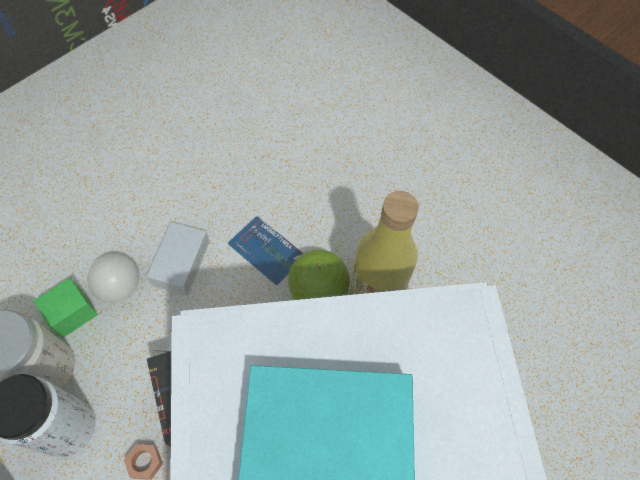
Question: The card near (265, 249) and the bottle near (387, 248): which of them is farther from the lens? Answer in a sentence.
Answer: Ranking the card near (265, 249) and the bottle near (387, 248) by depth, the farther comes out as the card.

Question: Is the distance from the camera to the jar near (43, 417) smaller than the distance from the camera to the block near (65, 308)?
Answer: Yes.

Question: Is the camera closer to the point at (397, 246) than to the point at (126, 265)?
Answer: Yes.

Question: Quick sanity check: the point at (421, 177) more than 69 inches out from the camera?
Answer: No.

